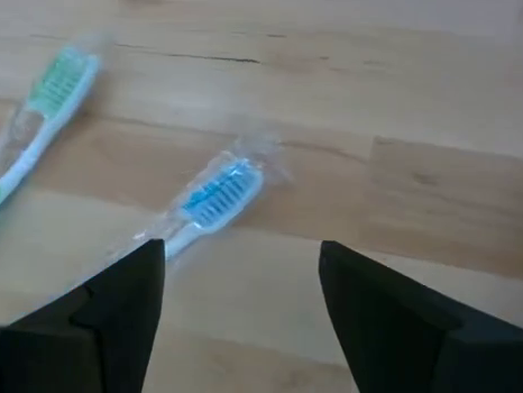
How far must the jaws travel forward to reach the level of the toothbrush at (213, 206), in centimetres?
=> about 3.2 centimetres
